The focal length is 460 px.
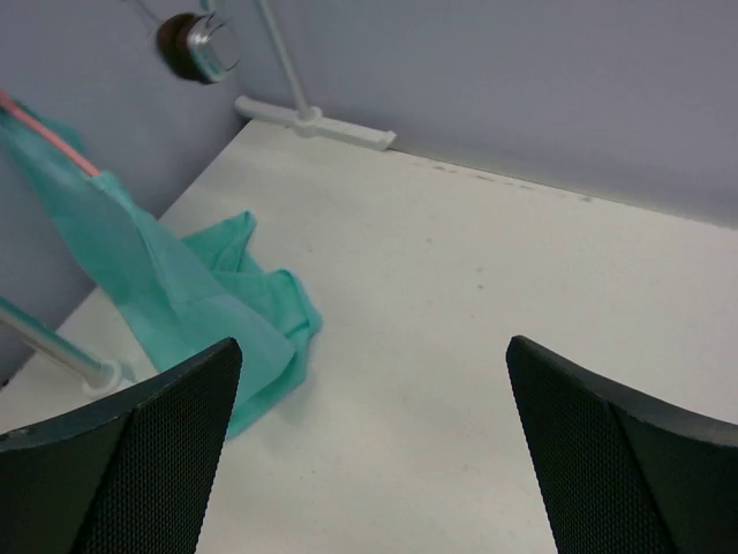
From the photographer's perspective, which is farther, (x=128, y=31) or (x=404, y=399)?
(x=128, y=31)

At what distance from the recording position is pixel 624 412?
0.09 m

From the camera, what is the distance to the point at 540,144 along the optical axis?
26.93 inches

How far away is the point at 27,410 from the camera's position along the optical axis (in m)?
0.63

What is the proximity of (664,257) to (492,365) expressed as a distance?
0.905 ft

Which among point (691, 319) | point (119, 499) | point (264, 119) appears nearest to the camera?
point (119, 499)

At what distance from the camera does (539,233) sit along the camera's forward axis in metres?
0.65

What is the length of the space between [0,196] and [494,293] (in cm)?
69.4

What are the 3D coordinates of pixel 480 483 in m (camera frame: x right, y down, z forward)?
(0.109, 0.212, 0.483)

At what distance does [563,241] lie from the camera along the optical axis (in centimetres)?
63.3

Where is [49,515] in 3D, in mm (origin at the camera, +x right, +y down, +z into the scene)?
(-48, 33, 65)

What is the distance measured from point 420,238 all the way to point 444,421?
27.5cm

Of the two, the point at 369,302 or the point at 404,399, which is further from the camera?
the point at 369,302

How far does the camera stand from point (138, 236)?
0.40m

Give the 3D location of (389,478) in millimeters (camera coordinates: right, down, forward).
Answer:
(12, 215, 501)

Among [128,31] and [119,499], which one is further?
[128,31]

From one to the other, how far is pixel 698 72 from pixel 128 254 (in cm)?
69.8

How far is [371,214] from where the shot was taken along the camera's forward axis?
28.44 inches

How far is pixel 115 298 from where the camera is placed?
69.0cm

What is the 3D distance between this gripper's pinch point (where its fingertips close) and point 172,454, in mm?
69

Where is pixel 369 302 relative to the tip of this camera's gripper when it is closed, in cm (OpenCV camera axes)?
(-1.1, 0.8, 48.2)

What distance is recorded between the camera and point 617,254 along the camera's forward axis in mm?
606

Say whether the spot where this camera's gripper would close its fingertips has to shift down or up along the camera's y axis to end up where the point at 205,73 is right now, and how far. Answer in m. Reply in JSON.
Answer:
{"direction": "up", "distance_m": 0.284}

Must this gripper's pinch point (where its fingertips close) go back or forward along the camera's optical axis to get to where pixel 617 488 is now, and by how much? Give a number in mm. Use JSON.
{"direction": "back", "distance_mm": 65}

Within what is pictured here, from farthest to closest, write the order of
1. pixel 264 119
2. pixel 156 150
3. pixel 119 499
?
pixel 264 119
pixel 156 150
pixel 119 499

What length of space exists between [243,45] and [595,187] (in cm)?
65.0

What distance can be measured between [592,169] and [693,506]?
69.7cm
